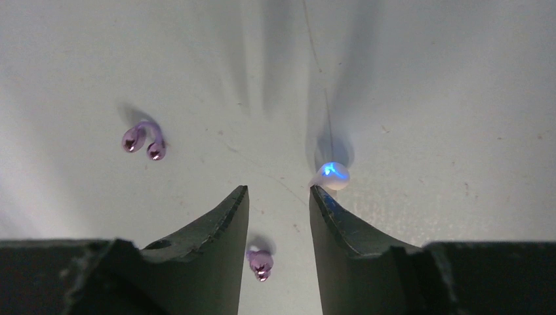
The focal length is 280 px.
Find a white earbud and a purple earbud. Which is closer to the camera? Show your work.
White earbud: pixel (330, 177), depth ≈ 16.4 cm
Purple earbud: pixel (134, 138), depth ≈ 19.0 cm
Depths: 16.4 < 19.0
Answer: white earbud
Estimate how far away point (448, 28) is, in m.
0.110
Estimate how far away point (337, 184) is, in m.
0.166
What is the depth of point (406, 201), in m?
0.156
